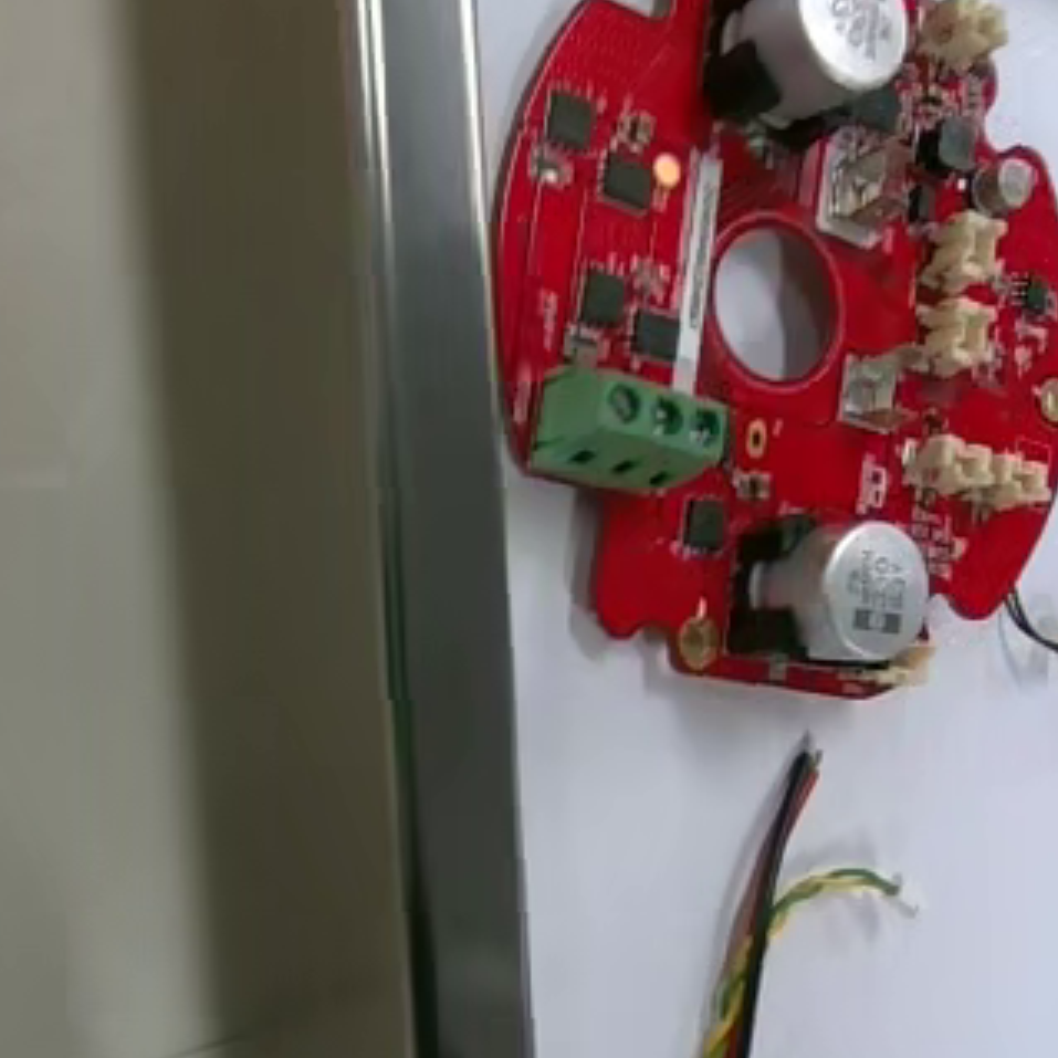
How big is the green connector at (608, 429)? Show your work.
Real size ≈ 2.2 cm
Edges: (537, 415), (723, 452)
Size in the image = √((723 - 537)² + (452 - 415)²) = 190 px
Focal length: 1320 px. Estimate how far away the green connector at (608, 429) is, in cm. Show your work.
Distance = focal length · real size / size in the image = 1320 · 2.2 / 190 = 15.3 cm
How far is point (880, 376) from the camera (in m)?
0.180
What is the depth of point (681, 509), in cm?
16.0
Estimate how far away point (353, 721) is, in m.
0.133
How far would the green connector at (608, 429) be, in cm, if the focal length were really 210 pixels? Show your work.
Distance = focal length · real size / size in the image = 210 · 2.2 / 190 = 2.4 cm
